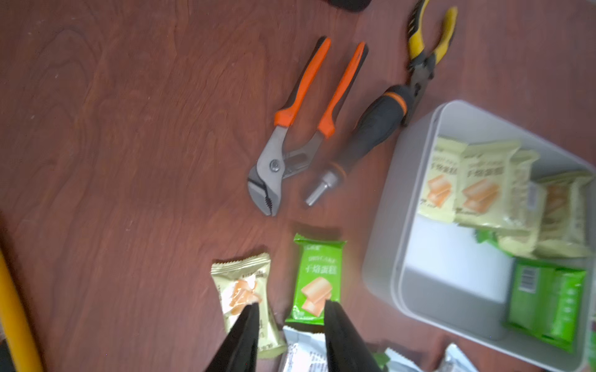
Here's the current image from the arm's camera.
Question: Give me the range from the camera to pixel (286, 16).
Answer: 23.7 cm

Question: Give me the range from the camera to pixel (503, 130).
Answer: 20.5 cm

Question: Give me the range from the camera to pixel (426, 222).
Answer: 23.1 cm

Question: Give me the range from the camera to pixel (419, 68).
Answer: 24.1 cm

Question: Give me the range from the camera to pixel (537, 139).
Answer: 20.0 cm

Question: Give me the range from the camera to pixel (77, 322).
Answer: 17.5 cm

